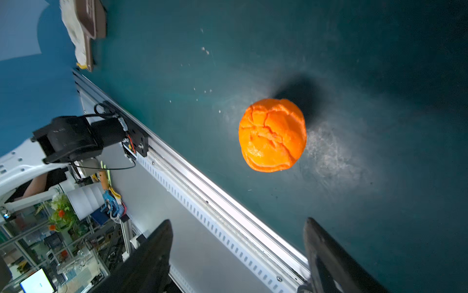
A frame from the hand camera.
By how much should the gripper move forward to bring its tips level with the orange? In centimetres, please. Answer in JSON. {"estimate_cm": 7.5}
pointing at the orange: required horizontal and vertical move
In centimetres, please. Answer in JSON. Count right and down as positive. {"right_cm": 3.3, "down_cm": -3.0}
